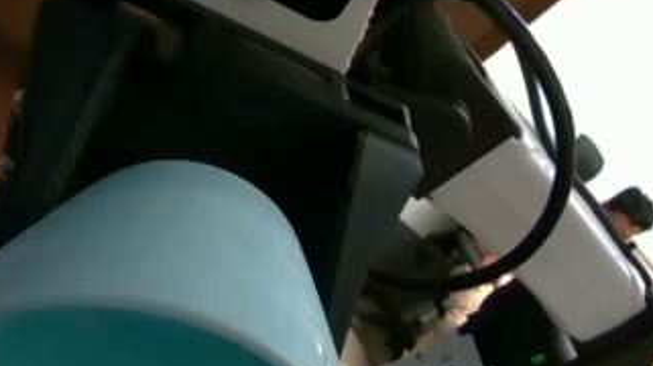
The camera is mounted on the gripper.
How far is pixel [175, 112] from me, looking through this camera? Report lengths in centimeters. 17.7 cm.
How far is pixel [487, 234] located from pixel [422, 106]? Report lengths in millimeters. 104 mm.
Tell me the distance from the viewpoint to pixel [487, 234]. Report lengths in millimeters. 336 mm.
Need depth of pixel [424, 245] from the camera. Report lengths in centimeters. 279.4 cm.
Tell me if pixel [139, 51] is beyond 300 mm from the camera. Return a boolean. False
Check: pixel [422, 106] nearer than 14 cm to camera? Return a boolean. False
